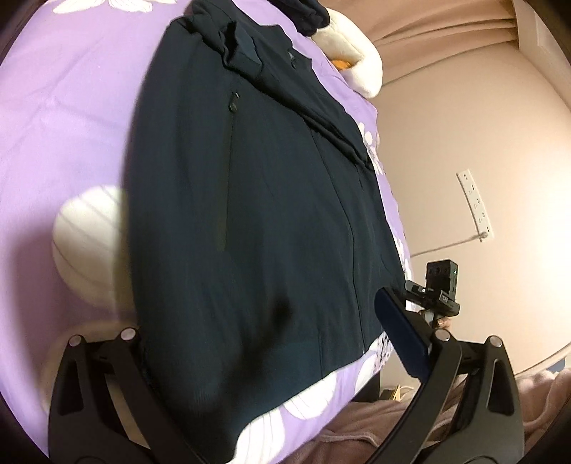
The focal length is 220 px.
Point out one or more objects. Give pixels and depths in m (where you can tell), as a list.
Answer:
- purple bed cover [71,107]
- dark jacket [257,200]: 0.162 m

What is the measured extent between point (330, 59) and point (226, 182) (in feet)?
2.860

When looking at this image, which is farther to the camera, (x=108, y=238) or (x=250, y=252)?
(x=250, y=252)

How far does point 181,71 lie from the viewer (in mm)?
134

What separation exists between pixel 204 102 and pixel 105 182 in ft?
0.331

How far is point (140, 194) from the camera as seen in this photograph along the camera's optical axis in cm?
9.5

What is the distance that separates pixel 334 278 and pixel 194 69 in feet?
0.781

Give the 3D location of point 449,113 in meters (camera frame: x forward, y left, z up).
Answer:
(1.010, -1.090, 0.757)

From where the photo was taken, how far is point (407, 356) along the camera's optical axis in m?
0.070

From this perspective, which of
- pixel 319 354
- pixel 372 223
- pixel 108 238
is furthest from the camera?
pixel 372 223

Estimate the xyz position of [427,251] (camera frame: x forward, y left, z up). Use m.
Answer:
(1.044, -0.796, -0.133)

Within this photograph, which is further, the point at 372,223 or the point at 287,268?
the point at 372,223

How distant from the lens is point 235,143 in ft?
0.521

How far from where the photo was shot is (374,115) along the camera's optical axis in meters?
0.893

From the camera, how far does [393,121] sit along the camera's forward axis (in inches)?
50.93

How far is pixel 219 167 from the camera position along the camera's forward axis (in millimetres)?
140

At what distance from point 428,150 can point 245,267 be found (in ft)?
4.698

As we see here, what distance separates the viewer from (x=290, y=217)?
0.188 meters
